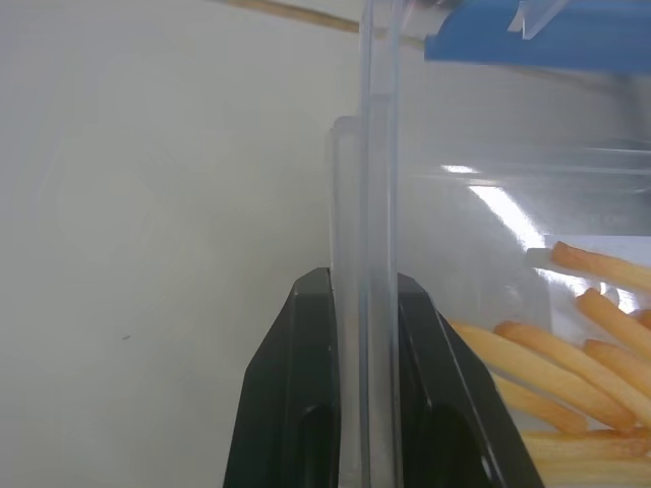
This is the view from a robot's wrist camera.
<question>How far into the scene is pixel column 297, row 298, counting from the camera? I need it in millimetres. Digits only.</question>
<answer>77</answer>
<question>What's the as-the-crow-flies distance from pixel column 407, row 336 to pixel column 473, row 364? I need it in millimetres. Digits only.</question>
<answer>12</answer>
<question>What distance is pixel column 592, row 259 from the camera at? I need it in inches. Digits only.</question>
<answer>5.3</answer>
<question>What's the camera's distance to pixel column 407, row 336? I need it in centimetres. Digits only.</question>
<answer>7.0</answer>
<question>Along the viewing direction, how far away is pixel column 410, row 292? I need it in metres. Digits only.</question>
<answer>0.080</answer>
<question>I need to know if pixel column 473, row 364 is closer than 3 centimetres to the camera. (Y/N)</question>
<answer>N</answer>
